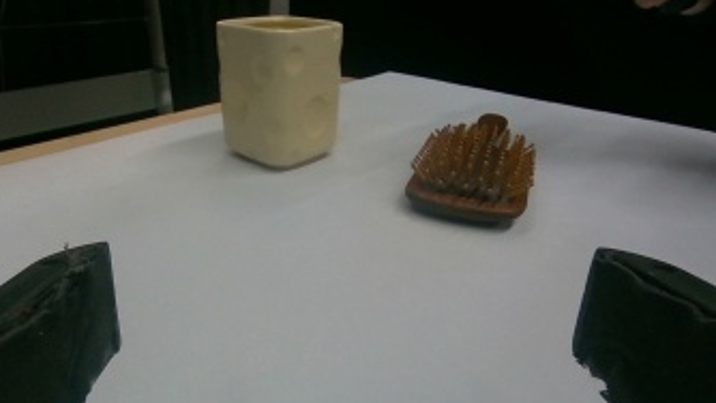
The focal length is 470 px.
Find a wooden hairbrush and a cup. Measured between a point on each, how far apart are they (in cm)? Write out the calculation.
Wooden hairbrush: at (474, 163), depth ~ 33.4 cm
Cup: at (277, 50), depth ~ 33.9 cm
Offset in the image plane ~ 16.5 cm
Depth offset = 33.9 - 33.4 = 0.5 cm
Total distance = sqrt(offset in the image plane**2 + depth offset**2) = sqrt(16.5**2 + 0.5**2) = 16.5 cm
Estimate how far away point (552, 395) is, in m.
0.195
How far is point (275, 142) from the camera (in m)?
0.377
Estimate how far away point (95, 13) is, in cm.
172.4
